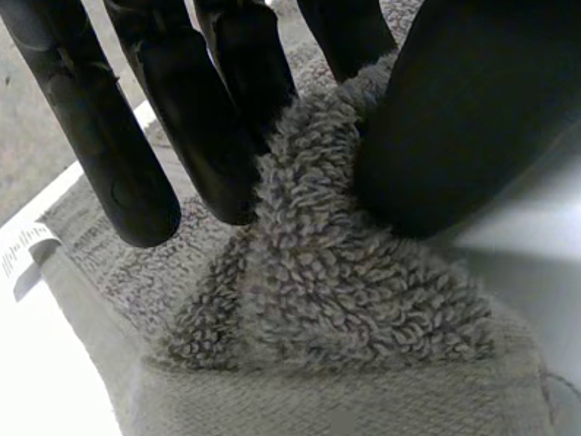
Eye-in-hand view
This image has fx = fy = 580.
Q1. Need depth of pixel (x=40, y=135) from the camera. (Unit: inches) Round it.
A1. 23in or so.

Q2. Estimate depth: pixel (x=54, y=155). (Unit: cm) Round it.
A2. Depth: 61cm.

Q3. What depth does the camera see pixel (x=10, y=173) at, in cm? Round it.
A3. About 59cm.

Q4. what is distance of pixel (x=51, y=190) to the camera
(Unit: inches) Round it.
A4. Roughly 23in from the viewpoint.

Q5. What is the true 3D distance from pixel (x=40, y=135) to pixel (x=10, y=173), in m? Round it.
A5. They're about 0.05m apart.

